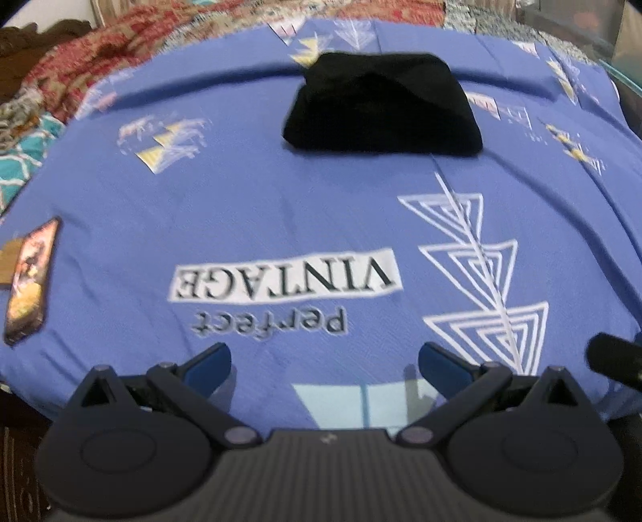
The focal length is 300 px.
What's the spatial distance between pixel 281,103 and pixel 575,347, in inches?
around 17.3 inches
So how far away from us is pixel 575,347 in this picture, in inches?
around 6.0 inches
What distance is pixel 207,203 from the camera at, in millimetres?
around 247 millimetres
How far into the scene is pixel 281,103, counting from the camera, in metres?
around 0.370 metres
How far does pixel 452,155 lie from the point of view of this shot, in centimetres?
around 27.3 centimetres
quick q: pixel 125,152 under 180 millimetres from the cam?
no
